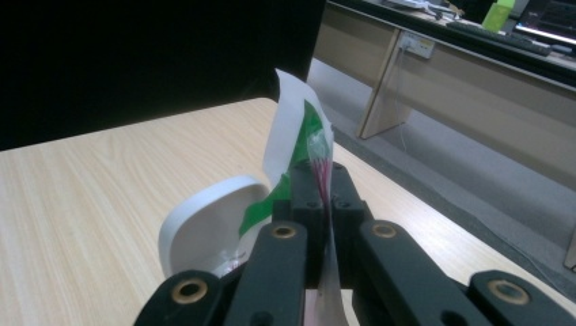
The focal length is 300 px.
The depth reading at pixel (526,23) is 1.49 metres.
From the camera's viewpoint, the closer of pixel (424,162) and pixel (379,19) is pixel (379,19).
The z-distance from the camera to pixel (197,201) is 0.16 metres.
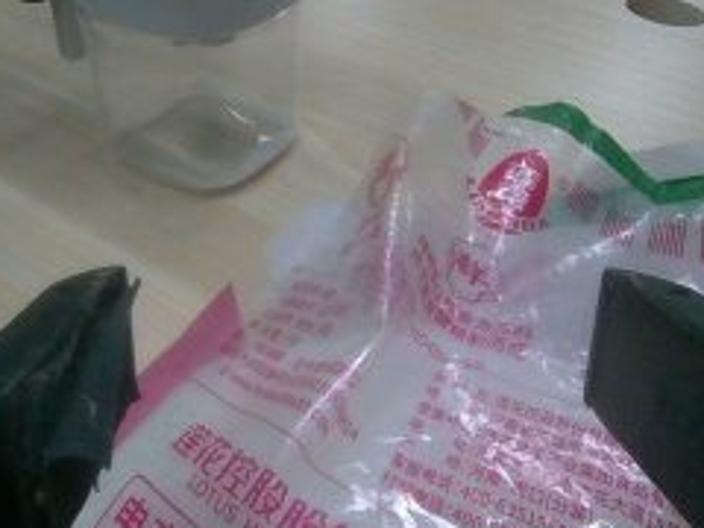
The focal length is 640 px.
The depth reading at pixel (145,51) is 0.23 metres.
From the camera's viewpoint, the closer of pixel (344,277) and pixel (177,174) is pixel (344,277).
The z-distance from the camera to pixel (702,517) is 0.08 metres.
